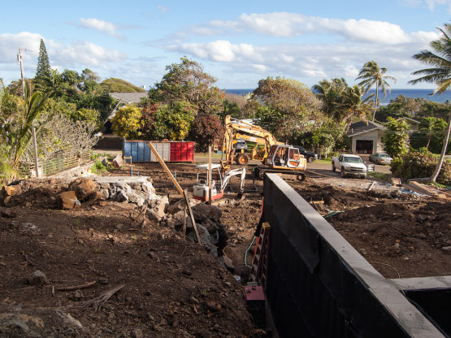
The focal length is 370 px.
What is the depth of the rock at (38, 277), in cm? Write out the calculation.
Edge pixels: (27, 280), (48, 280)
Actual span ≈ 32.1 cm
Apparent span = 48 - 27 = 21 px
Depth = focal length * actual span / apparent span = 370 * 32.1 / 21 = 565.6 cm
